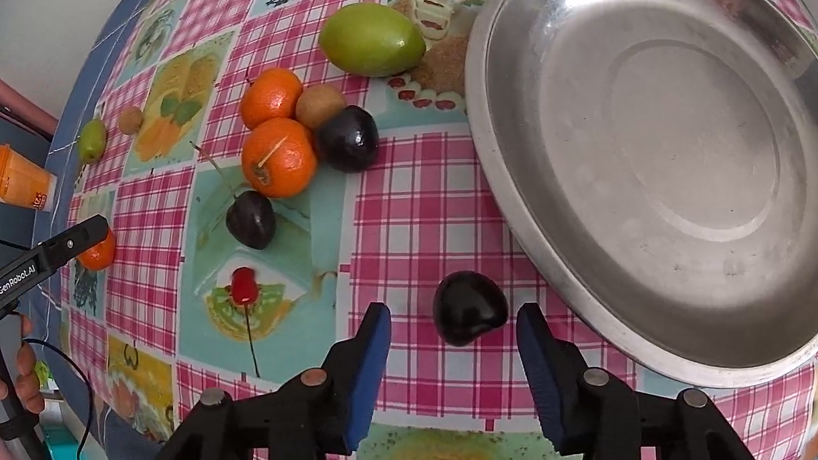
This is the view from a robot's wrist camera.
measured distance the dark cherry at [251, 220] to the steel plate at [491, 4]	0.148m.
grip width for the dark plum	0.027m.
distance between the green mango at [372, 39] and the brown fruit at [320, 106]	0.040m.
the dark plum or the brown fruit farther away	The brown fruit.
